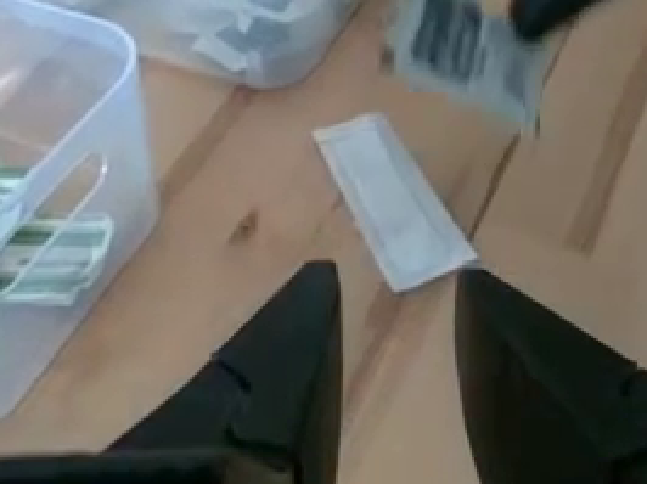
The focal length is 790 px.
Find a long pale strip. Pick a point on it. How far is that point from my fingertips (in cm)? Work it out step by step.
Where the fingertips would meet: at (405, 300), depth ≈ 11.0 cm
Long pale strip: at (414, 239), depth ≈ 30.6 cm
Forward = object depth - fingertip depth = 30.6 - 11.0 = 19.6 cm
Right of the fingertips ≈ 2.2 cm
Down from the fingertips ≈ 1.1 cm
Total distance = √(forward² + right² + down²) = √(19.6² + 2.2² + 1.1²) = 19.8 cm
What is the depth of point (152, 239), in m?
0.317
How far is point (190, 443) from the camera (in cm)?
6.1
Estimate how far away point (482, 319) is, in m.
0.089
